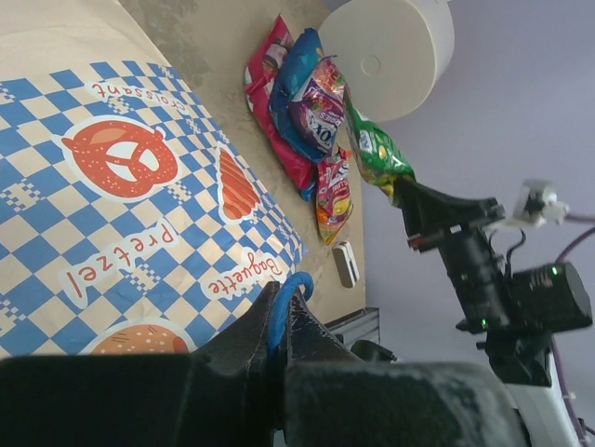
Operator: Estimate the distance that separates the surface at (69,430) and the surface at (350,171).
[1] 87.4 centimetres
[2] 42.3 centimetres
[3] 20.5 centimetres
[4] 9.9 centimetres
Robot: 1
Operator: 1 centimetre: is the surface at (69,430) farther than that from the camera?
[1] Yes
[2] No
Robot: 1
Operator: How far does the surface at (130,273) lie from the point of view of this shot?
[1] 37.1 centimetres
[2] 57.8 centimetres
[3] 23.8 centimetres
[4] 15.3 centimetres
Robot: 4
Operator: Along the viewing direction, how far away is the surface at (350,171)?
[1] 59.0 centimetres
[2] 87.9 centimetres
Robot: 2
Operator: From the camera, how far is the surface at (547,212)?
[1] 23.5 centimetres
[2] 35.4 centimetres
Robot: 2
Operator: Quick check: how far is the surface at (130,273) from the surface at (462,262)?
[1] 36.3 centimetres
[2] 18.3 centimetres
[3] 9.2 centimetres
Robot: 1
